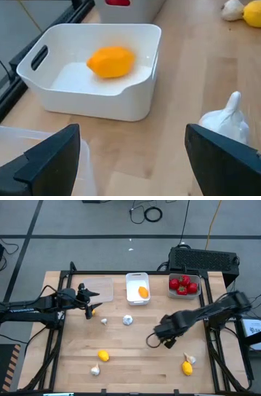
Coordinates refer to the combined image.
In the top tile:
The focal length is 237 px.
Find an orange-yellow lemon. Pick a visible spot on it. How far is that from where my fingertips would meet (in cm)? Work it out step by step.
Where the fingertips would meet: at (134, 139), depth ≈ 11.0 cm
Orange-yellow lemon: at (110, 62), depth ≈ 38.0 cm
Ahead = object depth - fingertip depth = 38.0 - 11.0 = 27.0 cm
Right of the fingertips ≈ -1.2 cm
Down from the fingertips ≈ -7.6 cm
Total distance = sqrt(ahead^2 + right^2 + down^2) = sqrt(27.0^2 + (-1.2)^2 + (-7.6)^2) = 28.1 cm
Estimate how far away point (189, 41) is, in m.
0.455
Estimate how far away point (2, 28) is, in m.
2.516
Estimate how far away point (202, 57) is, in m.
0.416
